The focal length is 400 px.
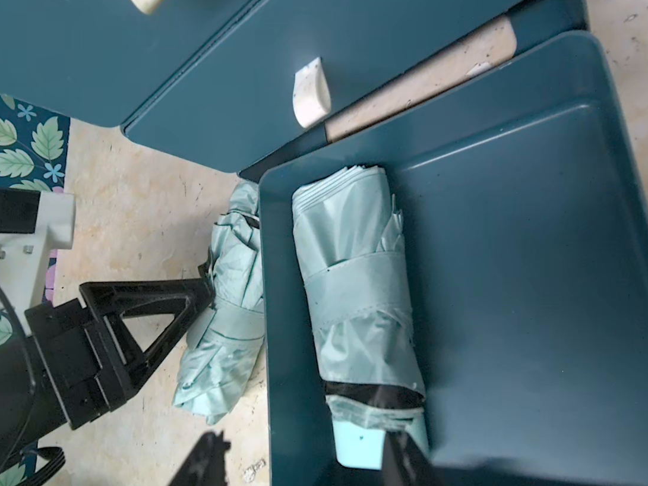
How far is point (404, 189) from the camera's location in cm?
25.5

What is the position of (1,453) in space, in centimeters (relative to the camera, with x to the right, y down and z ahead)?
(-17.1, 10.3, 20.0)

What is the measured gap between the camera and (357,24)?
0.150m

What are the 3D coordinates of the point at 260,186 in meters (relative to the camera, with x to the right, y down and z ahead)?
(-0.039, -0.033, 0.241)

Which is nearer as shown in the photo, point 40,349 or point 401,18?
point 401,18

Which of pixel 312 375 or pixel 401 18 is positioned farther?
pixel 312 375

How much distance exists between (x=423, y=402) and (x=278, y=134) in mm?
153

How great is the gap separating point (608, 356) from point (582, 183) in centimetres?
7.4

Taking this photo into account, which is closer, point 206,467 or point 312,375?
point 206,467

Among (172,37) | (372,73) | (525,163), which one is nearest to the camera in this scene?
(172,37)

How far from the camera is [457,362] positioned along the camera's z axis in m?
0.225

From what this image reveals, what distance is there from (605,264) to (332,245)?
128mm

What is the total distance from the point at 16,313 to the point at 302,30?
21.3cm

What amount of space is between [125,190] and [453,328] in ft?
1.420

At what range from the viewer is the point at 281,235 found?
254mm

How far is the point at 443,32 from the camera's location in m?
0.162

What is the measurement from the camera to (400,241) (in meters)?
0.231

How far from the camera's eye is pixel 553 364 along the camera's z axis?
0.657 feet

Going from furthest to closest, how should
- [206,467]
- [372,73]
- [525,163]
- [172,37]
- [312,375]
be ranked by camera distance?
[312,375]
[525,163]
[372,73]
[172,37]
[206,467]

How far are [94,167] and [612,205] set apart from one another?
23.78 inches

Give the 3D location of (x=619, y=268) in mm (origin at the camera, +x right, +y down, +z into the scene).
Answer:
(130, 10, 190)

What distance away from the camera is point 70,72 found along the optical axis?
0.470 ft

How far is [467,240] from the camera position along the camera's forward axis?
229 millimetres
